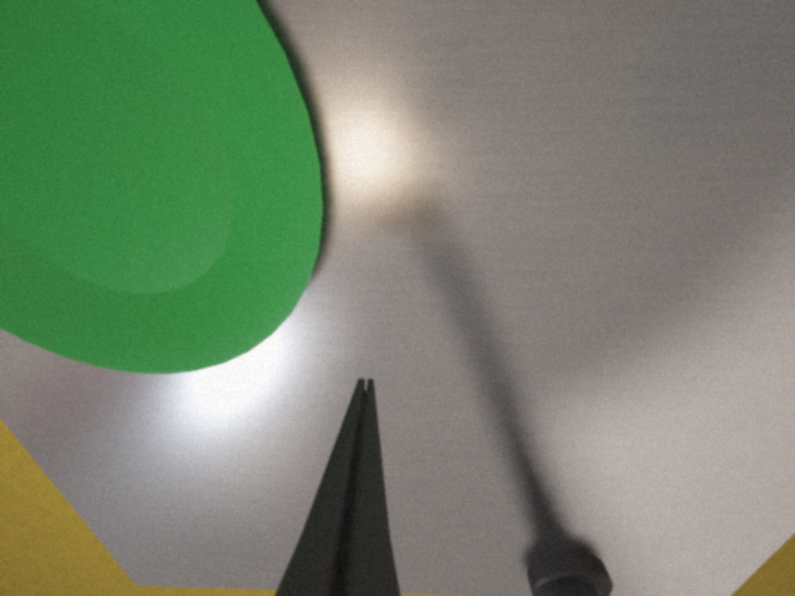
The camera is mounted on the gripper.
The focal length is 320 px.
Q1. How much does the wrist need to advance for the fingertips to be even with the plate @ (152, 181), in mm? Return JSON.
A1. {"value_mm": 108}

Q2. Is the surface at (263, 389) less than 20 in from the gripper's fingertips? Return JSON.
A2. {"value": true}

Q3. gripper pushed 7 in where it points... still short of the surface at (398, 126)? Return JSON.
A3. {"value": false}

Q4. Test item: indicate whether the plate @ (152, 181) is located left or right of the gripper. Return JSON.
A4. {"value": "left"}

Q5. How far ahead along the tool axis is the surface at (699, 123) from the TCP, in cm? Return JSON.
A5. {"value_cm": 10.6}

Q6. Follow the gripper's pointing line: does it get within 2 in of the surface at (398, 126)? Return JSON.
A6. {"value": false}

